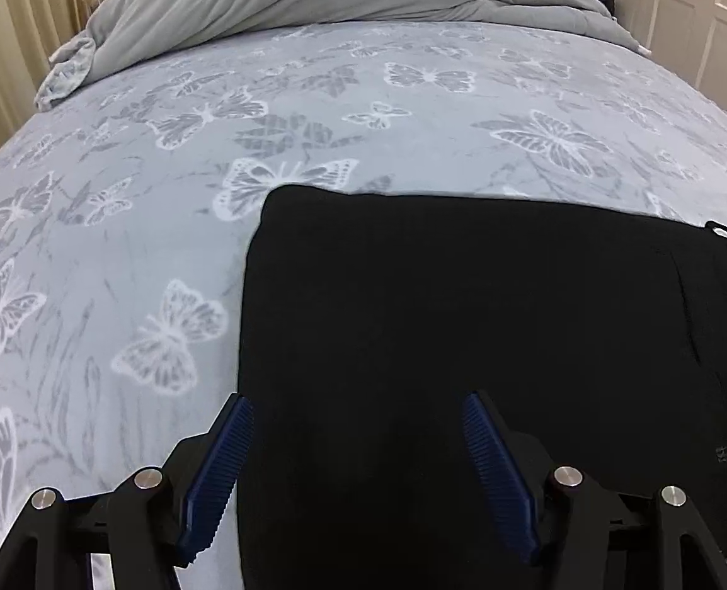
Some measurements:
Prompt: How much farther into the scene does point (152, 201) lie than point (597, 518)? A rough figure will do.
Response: 236 mm

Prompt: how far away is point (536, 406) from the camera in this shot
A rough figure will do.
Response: 150 mm

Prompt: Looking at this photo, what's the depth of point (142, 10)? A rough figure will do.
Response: 605 mm

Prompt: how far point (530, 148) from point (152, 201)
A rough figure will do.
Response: 346 mm

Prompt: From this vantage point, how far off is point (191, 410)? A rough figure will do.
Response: 174 mm

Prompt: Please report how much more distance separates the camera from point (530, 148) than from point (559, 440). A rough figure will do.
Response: 187 mm

